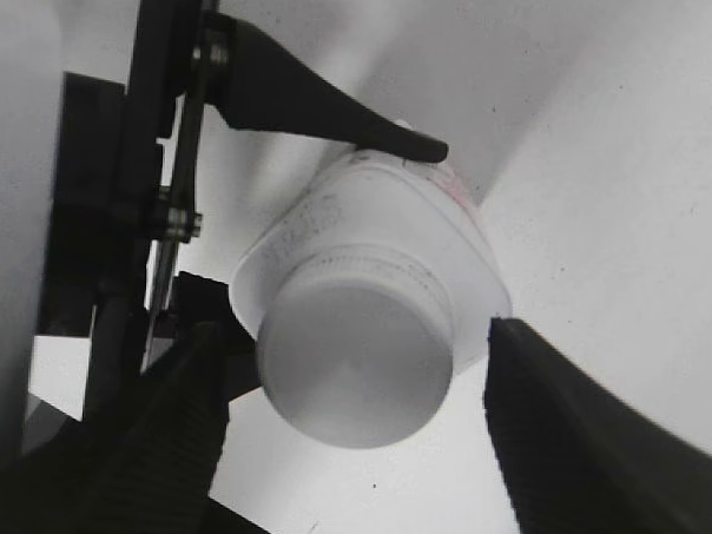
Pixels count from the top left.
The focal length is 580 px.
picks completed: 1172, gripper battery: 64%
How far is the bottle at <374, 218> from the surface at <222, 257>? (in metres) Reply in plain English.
approx 0.137 meters
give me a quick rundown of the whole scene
A pale bottle with a round cap sits on a light, speckled surface, with the cap end towards the camera. Black gripper parts with a thin metal rod come in from the left, and one dark finger reaches over the bottle. There's also a blurry dark shape at the lower right.
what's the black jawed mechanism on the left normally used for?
It's a gripper, used for grabbing and holding objects.
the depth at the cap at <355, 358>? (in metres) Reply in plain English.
It's roughly 0.118 meters from the lens.
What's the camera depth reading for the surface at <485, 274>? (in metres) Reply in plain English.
Roughly 0.140 meters.
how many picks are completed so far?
1172 picks have been completed so far.
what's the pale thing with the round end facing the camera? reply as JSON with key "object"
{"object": "bottle"}
